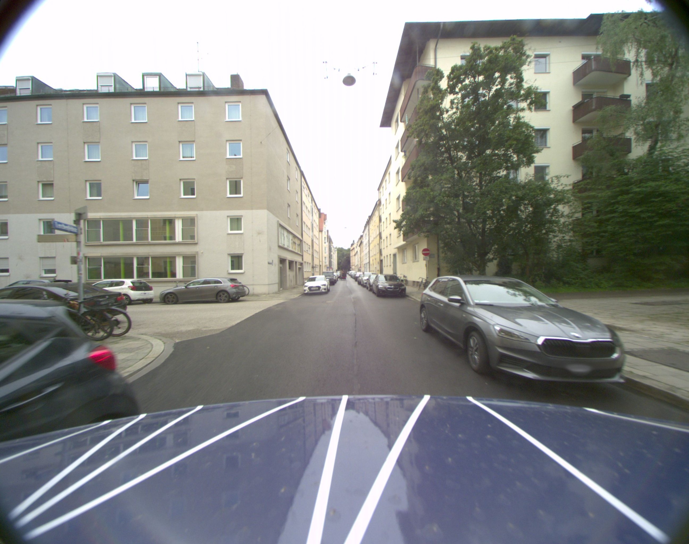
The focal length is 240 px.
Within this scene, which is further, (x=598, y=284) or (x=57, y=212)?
(x=57, y=212)

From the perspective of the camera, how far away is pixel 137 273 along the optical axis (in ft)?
57.6

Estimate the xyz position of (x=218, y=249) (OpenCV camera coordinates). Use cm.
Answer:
(-916, -180, 1744)

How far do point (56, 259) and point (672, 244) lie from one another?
125 ft

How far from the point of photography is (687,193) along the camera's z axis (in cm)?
1118

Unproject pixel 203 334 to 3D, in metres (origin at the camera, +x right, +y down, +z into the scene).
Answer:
(-4.04, 1.69, 6.87)

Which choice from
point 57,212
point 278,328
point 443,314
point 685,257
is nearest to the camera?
point 443,314

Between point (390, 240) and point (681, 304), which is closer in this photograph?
point (681, 304)

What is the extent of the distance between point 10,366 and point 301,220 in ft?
100

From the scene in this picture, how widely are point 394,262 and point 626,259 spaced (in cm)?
1987

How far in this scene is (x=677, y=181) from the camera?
11.6m

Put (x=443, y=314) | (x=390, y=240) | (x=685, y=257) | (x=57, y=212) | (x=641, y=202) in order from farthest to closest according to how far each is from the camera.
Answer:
(x=390, y=240), (x=57, y=212), (x=685, y=257), (x=641, y=202), (x=443, y=314)

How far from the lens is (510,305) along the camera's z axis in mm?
5054

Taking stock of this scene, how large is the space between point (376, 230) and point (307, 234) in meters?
16.6

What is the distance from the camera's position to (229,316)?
917cm

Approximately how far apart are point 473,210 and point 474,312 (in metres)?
11.7

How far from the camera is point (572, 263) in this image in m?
15.8

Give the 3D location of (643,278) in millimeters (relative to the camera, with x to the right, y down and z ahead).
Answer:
(16515, 217, 13402)

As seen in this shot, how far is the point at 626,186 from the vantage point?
13.3m

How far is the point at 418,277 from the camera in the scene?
20456 millimetres

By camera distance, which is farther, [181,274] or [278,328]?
[181,274]

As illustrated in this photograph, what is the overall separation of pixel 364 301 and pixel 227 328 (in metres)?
7.58

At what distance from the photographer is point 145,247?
1750cm
